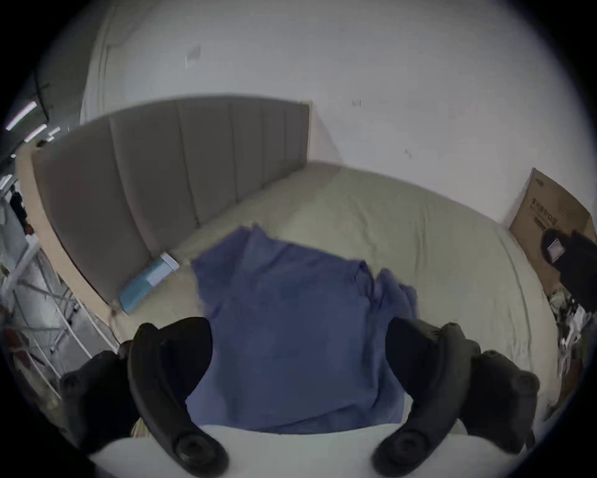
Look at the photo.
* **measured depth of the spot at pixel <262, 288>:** 29.8 centimetres
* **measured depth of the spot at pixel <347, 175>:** 82.5 centimetres
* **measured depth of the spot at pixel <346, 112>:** 79.5 centimetres
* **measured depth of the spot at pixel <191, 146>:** 32.5 centimetres
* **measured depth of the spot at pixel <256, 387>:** 16.9 centimetres
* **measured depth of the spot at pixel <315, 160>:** 104.0 centimetres
